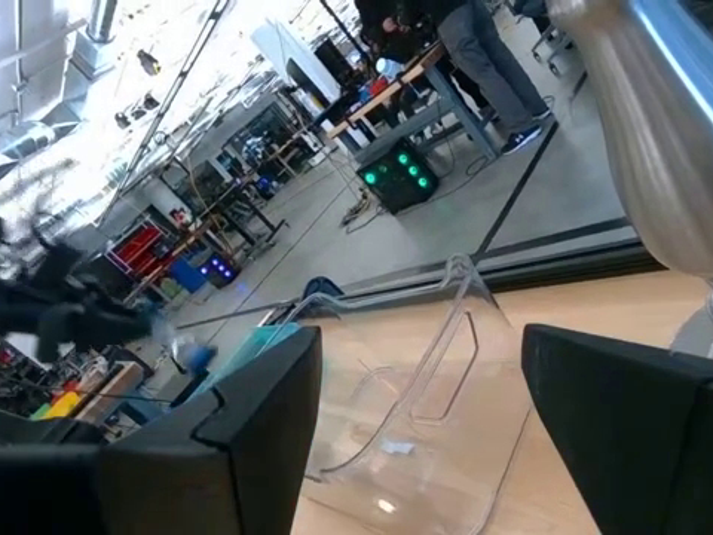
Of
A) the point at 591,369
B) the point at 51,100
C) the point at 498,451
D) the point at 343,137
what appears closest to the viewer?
the point at 591,369

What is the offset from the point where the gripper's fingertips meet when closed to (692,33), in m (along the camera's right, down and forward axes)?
(0.087, -0.090, 0.032)

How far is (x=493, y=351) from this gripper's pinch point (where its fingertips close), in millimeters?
319

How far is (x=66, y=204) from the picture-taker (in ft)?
16.16

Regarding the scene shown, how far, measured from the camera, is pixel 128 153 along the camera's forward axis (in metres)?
5.00

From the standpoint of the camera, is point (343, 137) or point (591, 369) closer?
point (591, 369)

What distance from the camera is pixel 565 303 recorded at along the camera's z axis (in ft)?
1.27

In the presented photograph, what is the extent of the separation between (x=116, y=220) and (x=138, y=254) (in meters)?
0.42

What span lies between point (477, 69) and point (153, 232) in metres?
3.81

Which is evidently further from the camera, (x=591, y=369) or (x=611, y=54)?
(x=611, y=54)

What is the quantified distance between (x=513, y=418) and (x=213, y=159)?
17.472ft

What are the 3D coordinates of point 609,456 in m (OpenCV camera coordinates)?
(0.039, 0.029, 0.072)

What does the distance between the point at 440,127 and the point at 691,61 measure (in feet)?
12.56

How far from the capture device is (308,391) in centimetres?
9.2

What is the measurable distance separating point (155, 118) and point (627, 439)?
218.43 inches

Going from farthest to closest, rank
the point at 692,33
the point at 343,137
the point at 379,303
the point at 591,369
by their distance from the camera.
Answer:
the point at 343,137
the point at 379,303
the point at 692,33
the point at 591,369

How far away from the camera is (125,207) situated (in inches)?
201.25

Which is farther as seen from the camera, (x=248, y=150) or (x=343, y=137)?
(x=248, y=150)

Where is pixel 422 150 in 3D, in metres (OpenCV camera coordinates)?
(0.543, -0.952, 3.898)

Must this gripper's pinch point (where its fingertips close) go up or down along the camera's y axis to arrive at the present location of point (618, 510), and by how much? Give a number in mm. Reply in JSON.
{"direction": "down", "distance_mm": 20}

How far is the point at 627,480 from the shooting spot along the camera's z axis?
0.224 ft

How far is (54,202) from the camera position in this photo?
4.88 m

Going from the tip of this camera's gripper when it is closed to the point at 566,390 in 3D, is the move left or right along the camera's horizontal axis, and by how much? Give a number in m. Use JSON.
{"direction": "right", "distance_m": 0.021}

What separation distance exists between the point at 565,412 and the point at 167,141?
5.53 m

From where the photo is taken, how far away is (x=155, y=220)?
524.3cm

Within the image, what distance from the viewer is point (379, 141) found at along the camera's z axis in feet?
12.56

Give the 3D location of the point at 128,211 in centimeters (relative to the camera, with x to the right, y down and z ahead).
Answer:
(-237.3, -58.4, 514.7)
